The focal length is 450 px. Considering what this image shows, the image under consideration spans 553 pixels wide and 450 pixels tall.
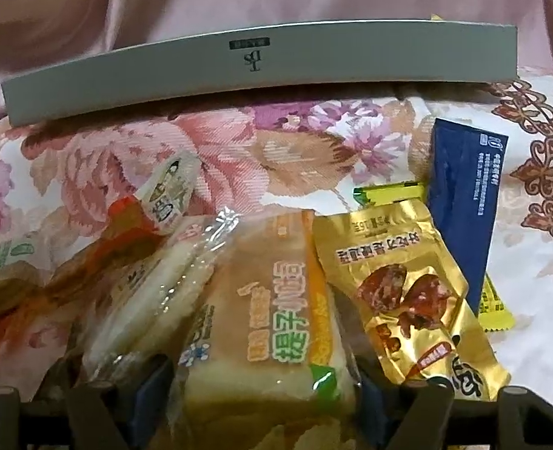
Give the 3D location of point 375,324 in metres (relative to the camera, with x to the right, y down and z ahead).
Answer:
(0.034, 0.033, 0.148)

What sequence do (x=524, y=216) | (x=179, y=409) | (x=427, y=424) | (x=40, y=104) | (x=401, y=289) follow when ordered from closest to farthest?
1. (x=427, y=424)
2. (x=179, y=409)
3. (x=401, y=289)
4. (x=524, y=216)
5. (x=40, y=104)

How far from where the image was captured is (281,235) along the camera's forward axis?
15.7 centimetres

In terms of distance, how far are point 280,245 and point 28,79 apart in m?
0.222

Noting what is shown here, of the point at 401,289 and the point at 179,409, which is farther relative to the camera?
the point at 401,289

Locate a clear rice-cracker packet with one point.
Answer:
(144,300)

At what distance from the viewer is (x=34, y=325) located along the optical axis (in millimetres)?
204

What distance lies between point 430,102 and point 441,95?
0.014m

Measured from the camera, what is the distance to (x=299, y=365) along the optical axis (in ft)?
0.380

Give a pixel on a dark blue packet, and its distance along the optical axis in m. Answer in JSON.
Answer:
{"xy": [465, 197], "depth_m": 0.206}

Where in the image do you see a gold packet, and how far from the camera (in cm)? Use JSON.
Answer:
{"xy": [410, 295], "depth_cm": 15.6}

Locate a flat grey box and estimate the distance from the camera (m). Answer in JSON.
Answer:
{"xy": [253, 70], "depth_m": 0.248}

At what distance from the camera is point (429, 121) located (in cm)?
24.6

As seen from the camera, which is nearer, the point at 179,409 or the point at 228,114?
the point at 179,409

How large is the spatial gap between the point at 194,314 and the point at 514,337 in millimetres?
139

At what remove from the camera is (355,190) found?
261 millimetres

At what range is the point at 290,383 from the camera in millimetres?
113

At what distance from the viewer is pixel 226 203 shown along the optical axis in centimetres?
26.7

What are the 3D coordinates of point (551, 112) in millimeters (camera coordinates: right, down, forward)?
(176, -75, 244)

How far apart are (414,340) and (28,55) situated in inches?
18.70

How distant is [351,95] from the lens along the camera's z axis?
0.855 ft
